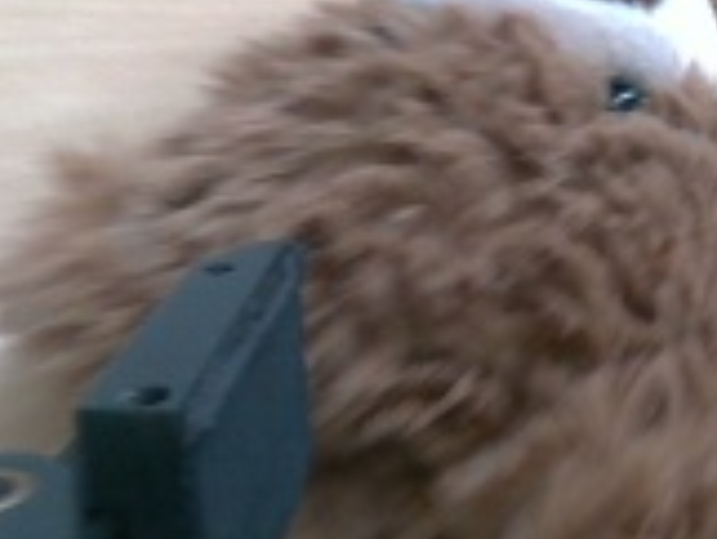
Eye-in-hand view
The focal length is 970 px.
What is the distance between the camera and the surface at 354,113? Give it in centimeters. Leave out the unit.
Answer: 16.9
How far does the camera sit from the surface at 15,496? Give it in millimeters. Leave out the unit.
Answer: 77
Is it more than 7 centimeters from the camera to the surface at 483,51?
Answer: yes
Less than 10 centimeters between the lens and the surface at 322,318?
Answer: no
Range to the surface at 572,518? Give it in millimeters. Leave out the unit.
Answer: 149
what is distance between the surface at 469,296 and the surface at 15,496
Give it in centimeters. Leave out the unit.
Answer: 8.8
